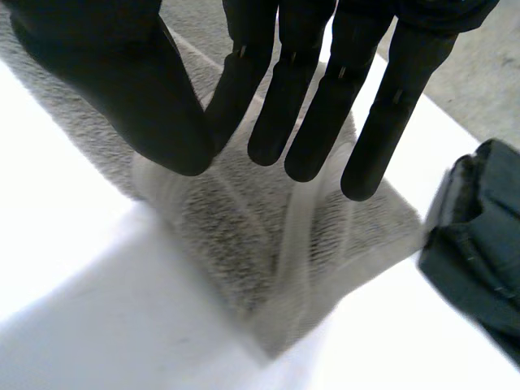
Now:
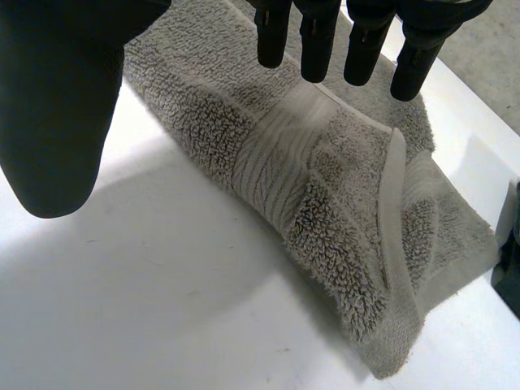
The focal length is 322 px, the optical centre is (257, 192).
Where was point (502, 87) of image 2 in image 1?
[442, 82]
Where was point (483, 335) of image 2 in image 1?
[403, 314]
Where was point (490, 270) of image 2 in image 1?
[417, 252]
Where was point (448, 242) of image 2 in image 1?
[371, 229]
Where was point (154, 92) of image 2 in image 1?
[52, 101]
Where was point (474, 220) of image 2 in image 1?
[401, 207]
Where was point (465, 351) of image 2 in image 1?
[383, 330]
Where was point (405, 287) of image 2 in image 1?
[297, 270]
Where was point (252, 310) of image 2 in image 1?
[148, 304]
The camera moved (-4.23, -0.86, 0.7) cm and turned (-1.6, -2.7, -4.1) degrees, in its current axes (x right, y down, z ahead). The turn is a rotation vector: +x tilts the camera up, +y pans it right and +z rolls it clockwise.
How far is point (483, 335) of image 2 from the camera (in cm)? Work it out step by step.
Match in image 1: (403, 314)
Lens distortion: small
Without the rotation = (403, 314) rotated by (1.6, 2.7, 4.1) degrees = (411, 317)
Shift in x = 411 - 483 = -72 px
Pixels from centre = 411 - 257 = 154 px
Depth = (focal length * move right - pixels from centre * move ahead) / shift = (322 * (-4.23) - 154 * 0.7) / (-72) = (-1362.06 - 107.8) / (-72) = -1469.86 / (-72) = 20.4 cm
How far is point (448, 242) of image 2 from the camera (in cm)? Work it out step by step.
Match in image 1: (371, 229)
Lens distortion: small
Without the rotation = (371, 229) rotated by (1.6, 2.7, 4.1) degrees = (385, 229)
Shift in x = 385 - 448 = -63 px
Pixels from centre = 385 - 257 = 128 px
Depth = (focal length * move right - pixels from centre * move ahead) / shift = (322 * (-4.23) - 128 * 0.7) / (-63) = (-1362.06 - 89.6) / (-63) = -1451.66 / (-63) = 23.0 cm
